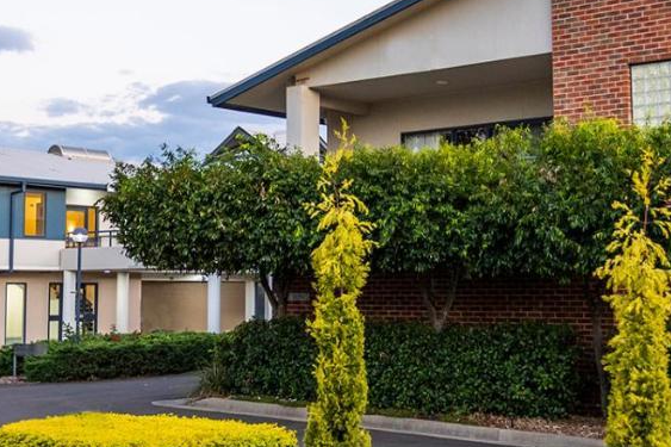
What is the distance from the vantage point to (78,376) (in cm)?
2398

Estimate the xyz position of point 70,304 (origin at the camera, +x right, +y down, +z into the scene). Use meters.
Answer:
(-9.58, 2.96, 36.83)

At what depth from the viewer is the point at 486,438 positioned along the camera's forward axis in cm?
1332

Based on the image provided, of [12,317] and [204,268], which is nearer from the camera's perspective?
[204,268]

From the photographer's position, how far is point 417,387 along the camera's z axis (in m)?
14.9

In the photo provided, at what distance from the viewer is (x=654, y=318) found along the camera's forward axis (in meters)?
5.82

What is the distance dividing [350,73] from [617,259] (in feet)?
42.8

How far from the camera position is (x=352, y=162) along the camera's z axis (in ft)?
47.7

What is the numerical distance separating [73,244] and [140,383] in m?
5.51

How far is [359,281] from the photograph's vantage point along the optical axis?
7.60 metres

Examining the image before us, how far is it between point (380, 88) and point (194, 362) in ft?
33.7

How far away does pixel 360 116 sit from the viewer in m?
20.5

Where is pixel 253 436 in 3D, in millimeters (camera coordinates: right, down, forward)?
(-668, 1771, 8214)

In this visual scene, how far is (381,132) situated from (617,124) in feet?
24.8

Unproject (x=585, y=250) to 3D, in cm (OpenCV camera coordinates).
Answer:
(323, 35, 1234)

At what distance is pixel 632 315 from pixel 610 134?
6987mm

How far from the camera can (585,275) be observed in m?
13.3

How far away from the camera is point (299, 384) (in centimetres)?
1640

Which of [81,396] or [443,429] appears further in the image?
[81,396]

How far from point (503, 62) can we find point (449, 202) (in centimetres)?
433

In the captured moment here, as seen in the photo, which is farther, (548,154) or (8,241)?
(8,241)

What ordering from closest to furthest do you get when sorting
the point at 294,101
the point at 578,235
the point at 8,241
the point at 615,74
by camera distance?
the point at 578,235 < the point at 615,74 < the point at 294,101 < the point at 8,241

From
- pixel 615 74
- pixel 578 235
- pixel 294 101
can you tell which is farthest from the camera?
pixel 294 101
